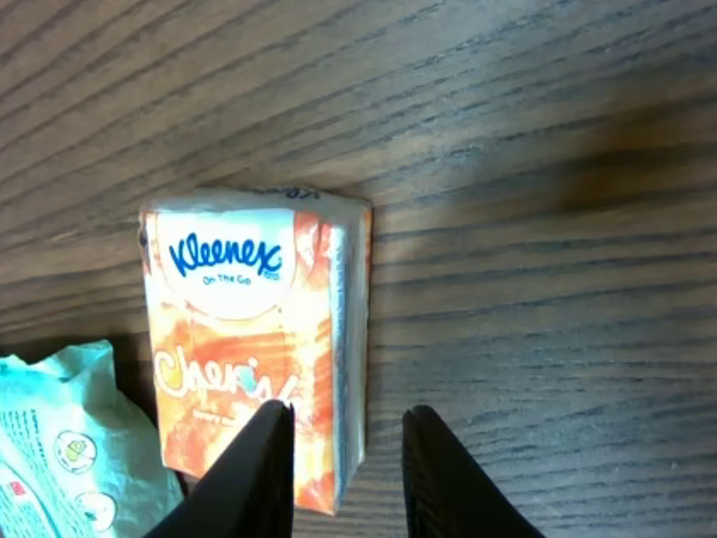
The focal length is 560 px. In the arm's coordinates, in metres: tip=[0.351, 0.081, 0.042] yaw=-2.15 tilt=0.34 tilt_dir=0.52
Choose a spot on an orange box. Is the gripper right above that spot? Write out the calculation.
Orange box: pixel (253, 255)
Spot straight below the gripper: (414, 314)
Error right in the image ≈ -0.031 m
Error up in the image ≈ 0.022 m
Image right, in the arm's axes = (cos(yaw), sin(yaw)) = (cos(-2.15), sin(-2.15)) = (-0.547, -0.837)
Image up, in the arm's axes = (-sin(yaw), cos(yaw)) = (0.837, -0.547)
Move = error right × image right + error up × image up = -0.031 × (-0.547, -0.837) + 0.022 × (0.837, -0.547) = (0.035, 0.014) m
New position = tip + move = (0.351, 0.081) + (0.035, 0.014) = (0.386, 0.095) m
Length of the move = √(0.035² + 0.014²) = 0.038 m
Lined up (within 0.02 m)? 0.038 ≥ 0.02, so no
